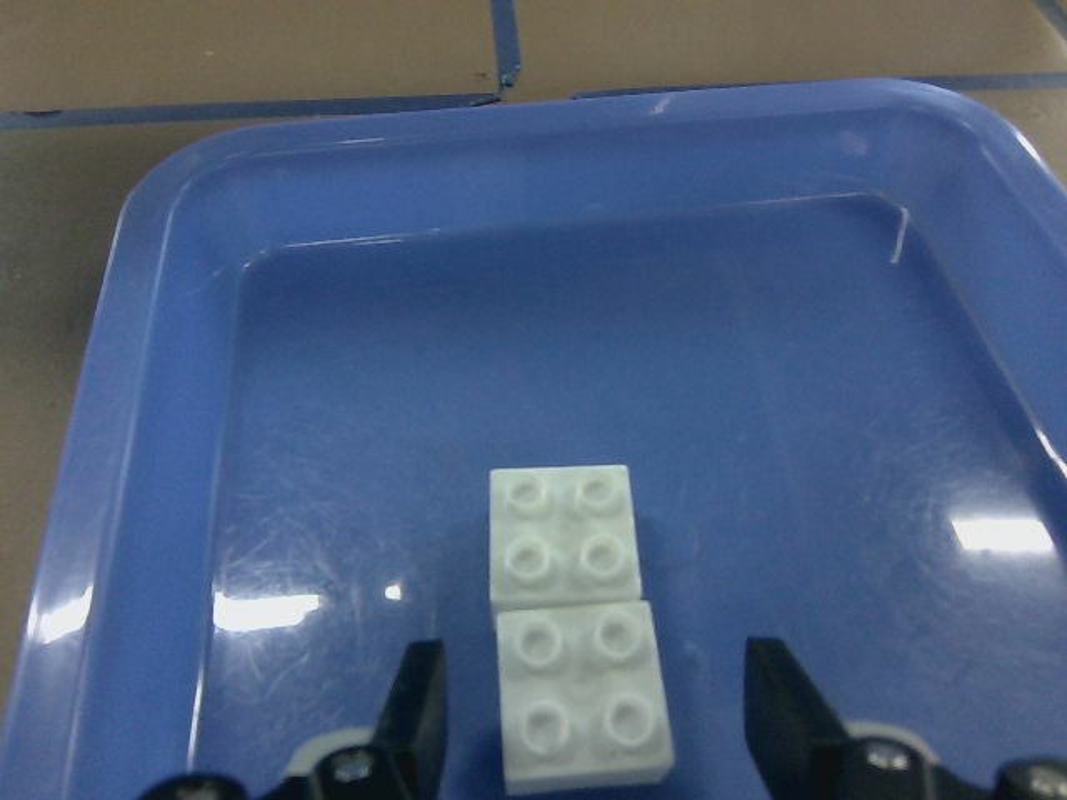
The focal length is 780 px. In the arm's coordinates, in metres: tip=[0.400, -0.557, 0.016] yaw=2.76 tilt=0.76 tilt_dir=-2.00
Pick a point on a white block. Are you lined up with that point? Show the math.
White block: pixel (584, 704)
Spot straight below the gripper: (593, 679)
Error right in the picture ≈ -0.003 m
Error up in the picture ≈ -0.006 m
Picture right, in the arm's axes = (cos(yaw), sin(yaw)) = (cos(2.76), sin(2.76)) = (-0.928, 0.372)
Picture up, in the arm's axes = (-sin(yaw), cos(yaw)) = (-0.372, -0.928)
Move = error right · picture right + error up · picture up = -0.003 · (-0.928, 0.372) + (-0.006) · (-0.372, -0.928) = (0.005, 0.004) m
Target = tip + move = (0.400, -0.557) + (0.005, 0.004) = (0.405, -0.553) m
Length of the move = √(0.005² + 0.004²) = 0.006 m
Lined up (within 0.02 m)? 0.006 < 0.02, so yes
